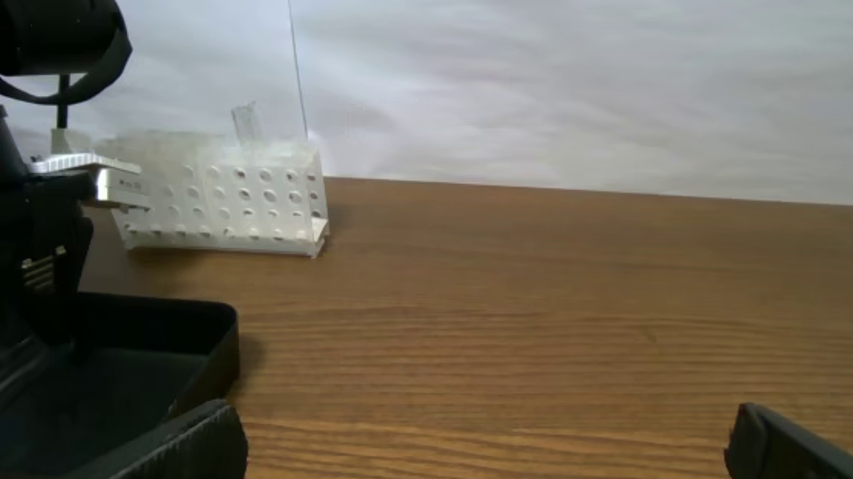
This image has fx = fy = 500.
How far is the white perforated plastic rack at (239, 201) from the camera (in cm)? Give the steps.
Physical size ≈ 9.3 cm
Edge pixels: (221, 147), (221, 248)
Size in pixels = 248 - 147 = 101 px
Depth = focal length · physical size / size in pixels = 500 · 9.3 / 101 = 46.0 cm
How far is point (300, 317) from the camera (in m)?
0.390
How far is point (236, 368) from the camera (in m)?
0.322
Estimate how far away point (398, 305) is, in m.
0.410
